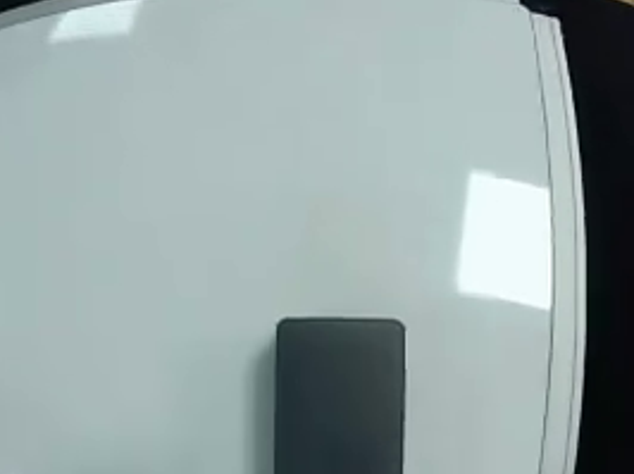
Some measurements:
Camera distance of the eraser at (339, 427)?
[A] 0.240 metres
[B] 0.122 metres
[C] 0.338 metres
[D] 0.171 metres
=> D
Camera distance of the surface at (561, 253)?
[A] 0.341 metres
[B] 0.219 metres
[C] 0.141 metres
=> B
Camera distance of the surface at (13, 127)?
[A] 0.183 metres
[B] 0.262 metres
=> B
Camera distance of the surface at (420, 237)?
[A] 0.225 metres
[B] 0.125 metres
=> A
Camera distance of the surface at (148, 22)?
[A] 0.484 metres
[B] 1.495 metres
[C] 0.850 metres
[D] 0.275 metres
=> D
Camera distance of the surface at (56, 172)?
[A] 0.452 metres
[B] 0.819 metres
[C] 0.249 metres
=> C
